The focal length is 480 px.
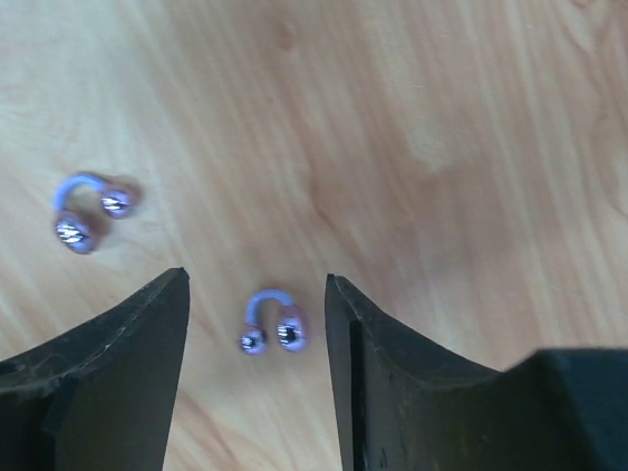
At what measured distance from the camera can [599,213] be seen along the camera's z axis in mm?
201

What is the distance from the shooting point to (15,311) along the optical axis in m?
0.181

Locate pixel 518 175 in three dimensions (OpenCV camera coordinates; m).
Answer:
(0.078, -0.023, 0.191)

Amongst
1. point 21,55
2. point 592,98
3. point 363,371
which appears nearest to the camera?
point 363,371

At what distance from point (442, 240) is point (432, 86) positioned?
60 millimetres

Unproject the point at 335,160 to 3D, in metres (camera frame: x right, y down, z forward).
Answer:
(0.007, -0.028, 0.179)

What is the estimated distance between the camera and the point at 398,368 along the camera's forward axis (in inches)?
2.93

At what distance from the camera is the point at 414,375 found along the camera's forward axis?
0.228 ft

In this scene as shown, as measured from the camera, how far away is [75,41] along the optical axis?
0.153m

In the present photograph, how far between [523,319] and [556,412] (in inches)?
7.61

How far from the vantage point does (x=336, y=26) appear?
16.4 cm

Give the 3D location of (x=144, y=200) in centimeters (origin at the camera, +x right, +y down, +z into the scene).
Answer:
(-6.3, -1.3, 17.4)

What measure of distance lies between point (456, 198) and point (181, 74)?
4.44 inches

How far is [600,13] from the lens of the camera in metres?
0.175

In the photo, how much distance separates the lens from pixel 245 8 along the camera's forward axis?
0.158m

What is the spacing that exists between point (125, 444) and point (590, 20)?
19.6cm

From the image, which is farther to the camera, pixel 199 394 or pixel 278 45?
pixel 199 394

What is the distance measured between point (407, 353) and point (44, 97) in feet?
0.487

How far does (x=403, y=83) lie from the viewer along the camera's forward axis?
0.569 ft

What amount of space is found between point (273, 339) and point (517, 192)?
11.3cm

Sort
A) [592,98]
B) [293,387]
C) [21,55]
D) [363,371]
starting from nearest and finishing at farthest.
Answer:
[363,371] → [21,55] → [592,98] → [293,387]

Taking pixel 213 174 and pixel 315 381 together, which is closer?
pixel 213 174

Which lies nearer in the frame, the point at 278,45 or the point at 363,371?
the point at 363,371
